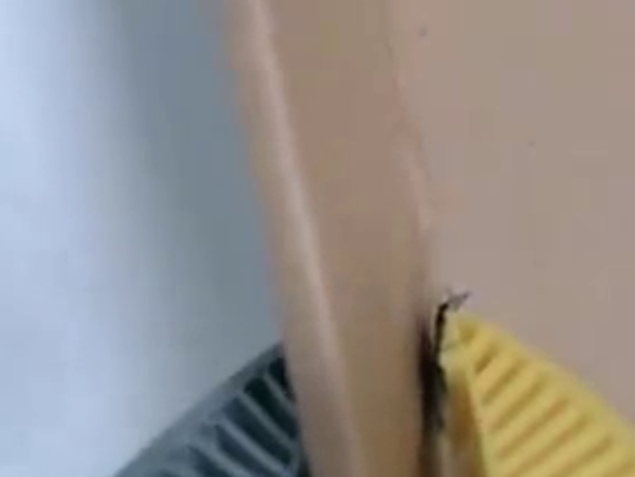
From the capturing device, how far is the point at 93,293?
13.9 centimetres

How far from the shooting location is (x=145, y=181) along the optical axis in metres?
0.135

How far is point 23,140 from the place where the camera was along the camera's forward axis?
134 mm

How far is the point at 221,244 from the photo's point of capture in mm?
136

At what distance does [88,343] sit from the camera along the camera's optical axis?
0.460 feet

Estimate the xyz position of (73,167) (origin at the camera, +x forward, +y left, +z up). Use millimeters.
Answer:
(135, 31, 9)

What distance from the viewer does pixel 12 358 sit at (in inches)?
5.61

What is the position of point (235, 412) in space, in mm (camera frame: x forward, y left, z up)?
(111, 8, -18)

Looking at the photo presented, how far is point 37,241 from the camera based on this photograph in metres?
0.137

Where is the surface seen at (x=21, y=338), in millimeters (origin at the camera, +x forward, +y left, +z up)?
(141, 38, -13)

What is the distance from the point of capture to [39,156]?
0.134 m

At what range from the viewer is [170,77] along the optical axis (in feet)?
0.430
